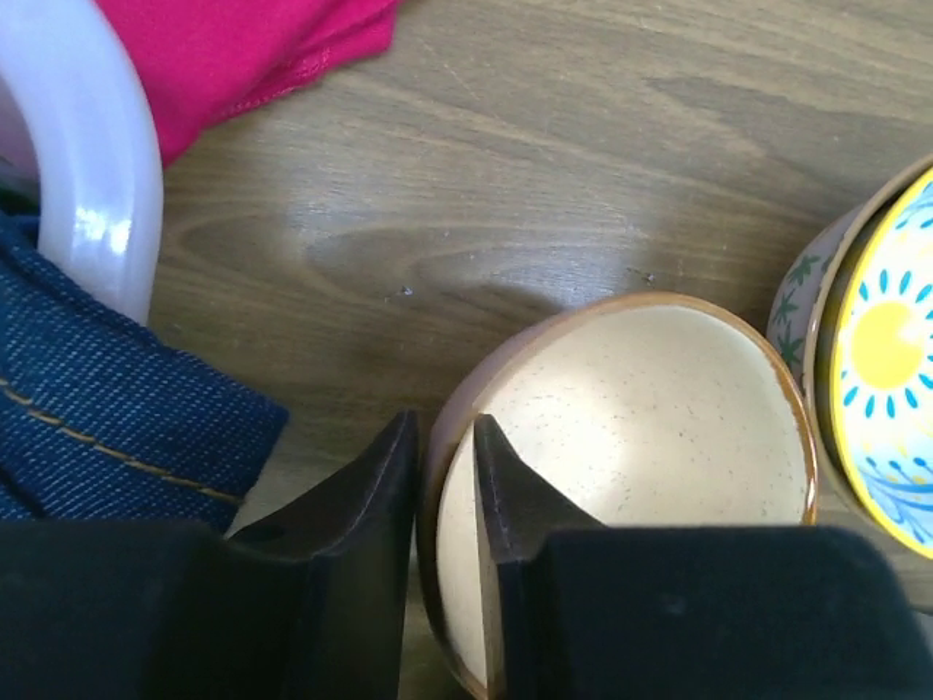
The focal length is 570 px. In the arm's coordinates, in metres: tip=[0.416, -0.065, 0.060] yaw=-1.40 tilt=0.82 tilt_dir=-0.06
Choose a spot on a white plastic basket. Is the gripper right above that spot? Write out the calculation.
White plastic basket: at (102, 146)
Spot straight below the gripper: (445, 428)
Offset right in the picture ≈ -0.055 m
Offset up in the picture ≈ 0.051 m
Picture right, in the arm's axes = (cos(yaw), sin(yaw)) = (cos(-1.40), sin(-1.40)) = (0.170, -0.985)
Picture up, in the arm's axes = (-sin(yaw), cos(yaw)) = (0.985, 0.170)
Move = offset right · picture right + offset up · picture up = -0.055 · (0.170, -0.985) + 0.051 · (0.985, 0.170) = (0.041, 0.063) m
New position = tip + move = (0.416, -0.065) + (0.041, 0.063) = (0.457, -0.002) m
Distance to move = √(0.041² + 0.063²) = 0.075 m
Lined up (within 0.02 m)? 0.075 ≥ 0.02, so no
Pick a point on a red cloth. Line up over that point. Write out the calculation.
Red cloth: at (250, 50)
Spot straight below the gripper: (445, 428)
Offset right in the picture ≈ -0.047 m
Offset up in the picture ≈ 0.097 m
Picture right, in the arm's axes = (cos(yaw), sin(yaw)) = (cos(-1.40), sin(-1.40)) = (0.170, -0.985)
Picture up, in the arm's axes = (-sin(yaw), cos(yaw)) = (0.985, 0.170)
Move = offset right · picture right + offset up · picture up = -0.047 · (0.170, -0.985) + 0.097 · (0.985, 0.170) = (0.088, 0.063) m
New position = tip + move = (0.416, -0.065) + (0.088, 0.063) = (0.504, -0.002) m
Distance to move = √(0.088² + 0.063²) = 0.108 m
Lined up before the move (within 0.02 m)? 0.108 ≥ 0.02, so no
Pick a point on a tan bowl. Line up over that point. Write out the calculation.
Tan bowl: at (656, 423)
Spot straight below the gripper: (445, 428)
Offset right in the picture ≈ 0.070 m
Offset up in the picture ≈ -0.006 m
Picture right, in the arm's axes = (cos(yaw), sin(yaw)) = (cos(-1.40), sin(-1.40)) = (0.170, -0.985)
Picture up, in the arm's axes = (-sin(yaw), cos(yaw)) = (0.985, 0.170)
Move = offset right · picture right + offset up · picture up = 0.070 · (0.170, -0.985) + (-0.006) · (0.985, 0.170) = (0.006, -0.070) m
New position = tip + move = (0.416, -0.065) + (0.006, -0.070) = (0.422, -0.135) m
Distance to move = √(0.006² + (-0.070)²) = 0.070 m
Lined up before the move (within 0.02 m)? 0.070 ≥ 0.02, so no
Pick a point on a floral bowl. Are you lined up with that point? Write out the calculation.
Floral bowl: at (889, 366)
Spot straight below the gripper: (445, 428)
Offset right in the picture ≈ 0.164 m
Offset up in the picture ≈ 0.009 m
Picture right, in the arm's axes = (cos(yaw), sin(yaw)) = (cos(-1.40), sin(-1.40)) = (0.170, -0.985)
Picture up, in the arm's axes = (-sin(yaw), cos(yaw)) = (0.985, 0.170)
Move = offset right · picture right + offset up · picture up = 0.164 · (0.170, -0.985) + 0.009 · (0.985, 0.170) = (0.037, -0.160) m
New position = tip + move = (0.416, -0.065) + (0.037, -0.160) = (0.453, -0.225) m
Distance to move = √(0.037² + (-0.160)²) = 0.164 m
Lined up (within 0.02 m)? 0.164 ≥ 0.02, so no
